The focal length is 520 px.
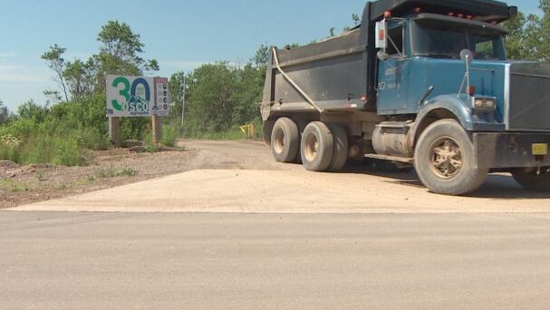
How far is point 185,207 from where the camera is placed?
26.2ft

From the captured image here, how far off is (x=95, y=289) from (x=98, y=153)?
44.4ft

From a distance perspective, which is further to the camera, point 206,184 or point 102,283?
point 206,184

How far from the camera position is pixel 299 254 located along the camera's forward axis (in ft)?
17.1

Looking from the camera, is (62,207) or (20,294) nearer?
(20,294)

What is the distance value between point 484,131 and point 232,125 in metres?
45.0

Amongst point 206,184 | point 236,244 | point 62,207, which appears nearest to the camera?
point 236,244

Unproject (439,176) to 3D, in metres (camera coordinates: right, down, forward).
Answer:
(2.97, 0.38, 9.30)

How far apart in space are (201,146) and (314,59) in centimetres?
1193

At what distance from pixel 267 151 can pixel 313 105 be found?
6597 mm

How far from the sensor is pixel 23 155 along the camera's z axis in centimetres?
1471

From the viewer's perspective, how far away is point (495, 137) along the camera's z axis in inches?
334

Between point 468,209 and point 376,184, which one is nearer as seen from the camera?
point 468,209

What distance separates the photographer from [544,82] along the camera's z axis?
8.85 meters

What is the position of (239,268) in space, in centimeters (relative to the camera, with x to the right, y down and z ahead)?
(-32, 102, 470)

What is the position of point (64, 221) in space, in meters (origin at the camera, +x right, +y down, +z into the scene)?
(-2.75, 0.87, 6.84)

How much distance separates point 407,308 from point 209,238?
271 cm

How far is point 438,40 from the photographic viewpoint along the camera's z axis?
10.1 metres

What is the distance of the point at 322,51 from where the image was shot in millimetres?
12867

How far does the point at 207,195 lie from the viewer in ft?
29.7

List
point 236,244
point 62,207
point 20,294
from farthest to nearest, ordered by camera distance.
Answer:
point 62,207 > point 236,244 > point 20,294

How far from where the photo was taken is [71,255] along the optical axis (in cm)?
512

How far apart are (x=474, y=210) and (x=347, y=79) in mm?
5029
